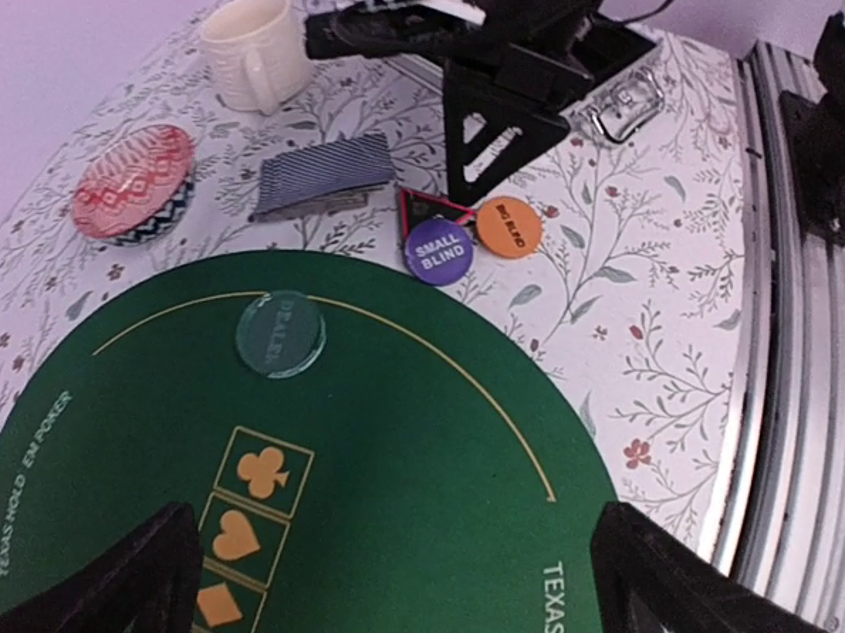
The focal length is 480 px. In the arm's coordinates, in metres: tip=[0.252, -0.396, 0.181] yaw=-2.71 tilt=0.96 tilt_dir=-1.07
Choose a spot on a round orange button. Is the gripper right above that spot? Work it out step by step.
Round orange button: at (507, 224)
Going straight down, the gripper lands at: (429, 538)
Offset right in the picture ≈ 0.061 m
Offset up in the picture ≈ 0.199 m
Picture right, in the arm's axes = (cos(yaw), sin(yaw)) = (cos(-2.71), sin(-2.71)) = (-0.908, -0.418)
Picture up, in the arm's axes = (-sin(yaw), cos(yaw)) = (0.418, -0.908)
Move = offset right * picture right + offset up * picture up = 0.061 * (-0.908, -0.418) + 0.199 * (0.418, -0.908) = (0.028, -0.206) m
New position = tip + move = (0.252, -0.396) + (0.028, -0.206) = (0.280, -0.602) m
Length of the move = sqrt(0.028^2 + (-0.206)^2) = 0.208 m
Lined up (within 0.02 m)? 0.208 >= 0.02, so no
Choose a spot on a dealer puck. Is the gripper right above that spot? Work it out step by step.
Dealer puck: at (280, 332)
Going straight down, the gripper lands at: (429, 538)
Offset right in the picture ≈ -0.094 m
Offset up in the picture ≈ 0.127 m
Picture right, in the arm's axes = (cos(yaw), sin(yaw)) = (cos(-2.71), sin(-2.71)) = (-0.908, -0.418)
Picture up, in the arm's axes = (-sin(yaw), cos(yaw)) = (0.418, -0.908)
Move = offset right * picture right + offset up * picture up = -0.094 * (-0.908, -0.418) + 0.127 * (0.418, -0.908) = (0.138, -0.076) m
New position = tip + move = (0.252, -0.396) + (0.138, -0.076) = (0.390, -0.472) m
Length of the move = sqrt(0.138^2 + (-0.076)^2) = 0.158 m
Lined up (within 0.02 m)? 0.158 >= 0.02, so no
